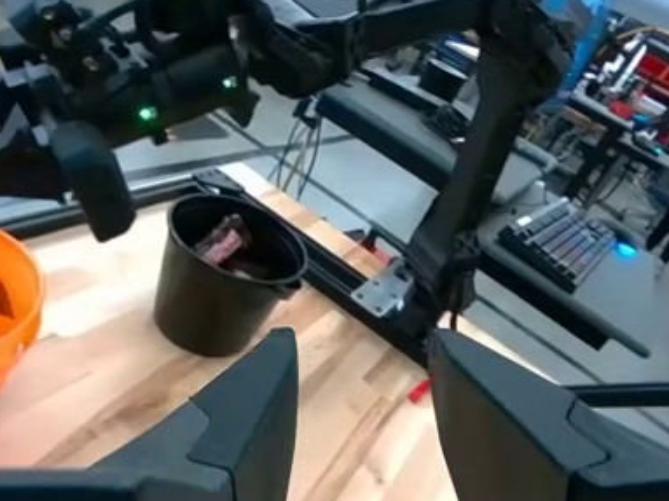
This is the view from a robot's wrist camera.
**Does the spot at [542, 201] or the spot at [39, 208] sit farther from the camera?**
The spot at [542, 201]

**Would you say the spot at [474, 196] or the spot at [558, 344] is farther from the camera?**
The spot at [558, 344]

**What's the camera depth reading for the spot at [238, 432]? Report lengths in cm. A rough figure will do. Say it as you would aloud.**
Seven centimetres

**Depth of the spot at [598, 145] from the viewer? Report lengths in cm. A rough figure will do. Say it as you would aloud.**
Three hundred seventy-eight centimetres

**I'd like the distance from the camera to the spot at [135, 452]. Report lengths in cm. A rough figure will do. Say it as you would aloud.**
Six centimetres

